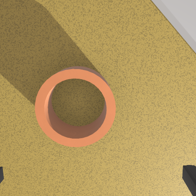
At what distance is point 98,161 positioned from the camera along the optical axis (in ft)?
1.13

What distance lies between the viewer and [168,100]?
32.7cm

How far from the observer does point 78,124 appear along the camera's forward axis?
332 mm

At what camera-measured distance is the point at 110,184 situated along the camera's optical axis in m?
0.35

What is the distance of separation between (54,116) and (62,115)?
0.01 meters

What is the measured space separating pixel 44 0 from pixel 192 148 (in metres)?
0.30

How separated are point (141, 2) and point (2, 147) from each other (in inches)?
11.17

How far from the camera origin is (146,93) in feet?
1.06

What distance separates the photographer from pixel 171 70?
12.54 inches

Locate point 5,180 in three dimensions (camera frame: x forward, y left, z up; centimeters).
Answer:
(34.9, 14.1, -12.6)

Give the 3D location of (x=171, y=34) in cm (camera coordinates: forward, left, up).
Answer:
(30.8, -10.0, 8.6)

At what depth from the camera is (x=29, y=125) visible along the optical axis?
331 millimetres

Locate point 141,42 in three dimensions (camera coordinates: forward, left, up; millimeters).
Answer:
(310, -59, 76)

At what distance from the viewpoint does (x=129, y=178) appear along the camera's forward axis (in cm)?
35.2

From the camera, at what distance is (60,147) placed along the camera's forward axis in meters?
0.34
